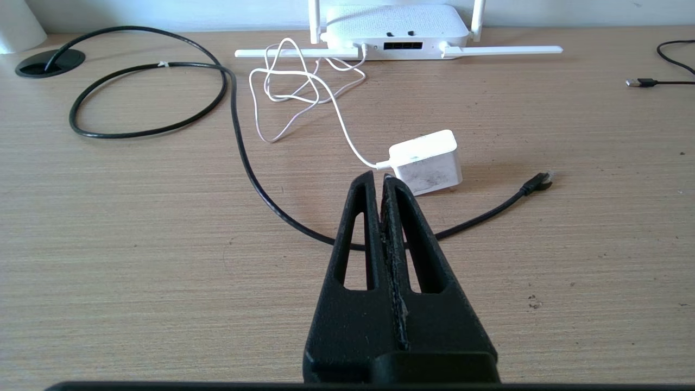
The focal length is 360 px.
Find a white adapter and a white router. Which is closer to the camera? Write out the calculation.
White adapter: at (423, 158), depth ≈ 30.9 cm
White router: at (416, 31), depth ≈ 49.4 cm
Compare the depths: 30.9 < 49.4
Closer: white adapter
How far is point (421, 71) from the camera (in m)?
0.48
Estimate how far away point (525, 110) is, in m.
0.42
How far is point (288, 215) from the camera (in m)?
0.32
